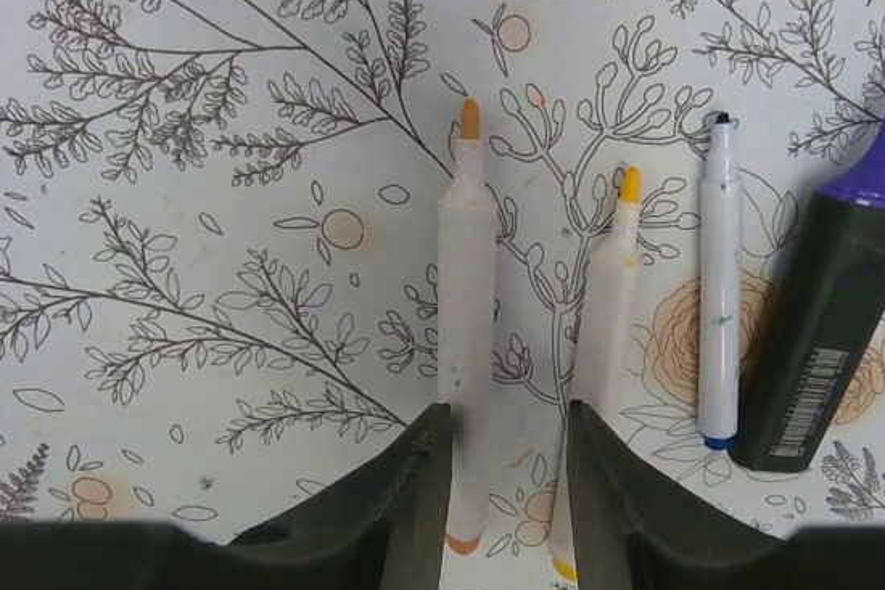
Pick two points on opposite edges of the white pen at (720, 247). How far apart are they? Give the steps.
Physical size ≈ 8.5 cm
Opposite edges: (718, 449), (722, 113)
Size in the image = √((722 - 718)² + (449 - 113)²) = 336 px
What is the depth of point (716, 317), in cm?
15.2
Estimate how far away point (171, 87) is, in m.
0.123
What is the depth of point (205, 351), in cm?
14.6
